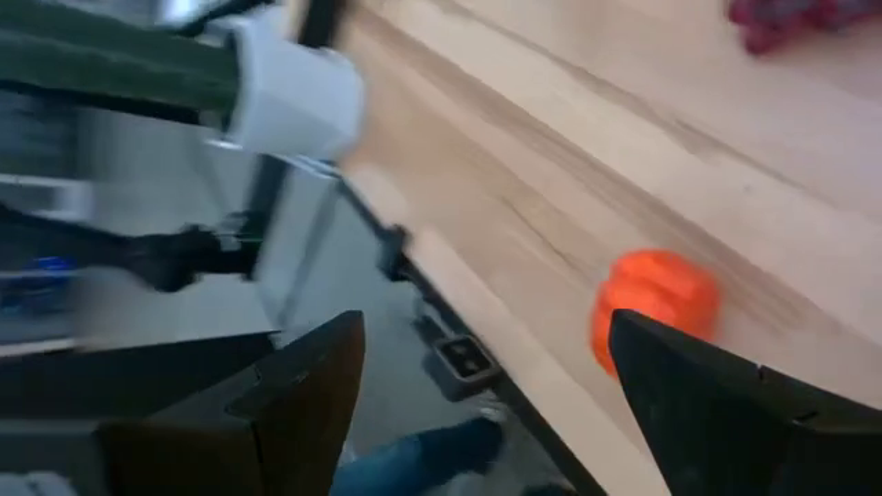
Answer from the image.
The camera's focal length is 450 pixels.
Lining my fingers up with the orange pepper takes a sideways move of 99mm right.
The fingertips would draw level with the orange pepper after a forward move of 112mm.
